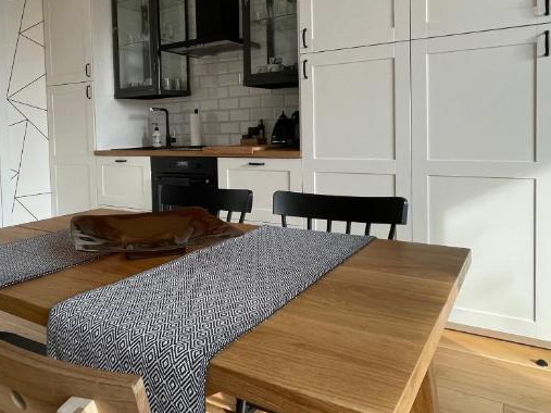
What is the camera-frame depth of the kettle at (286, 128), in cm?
312.7
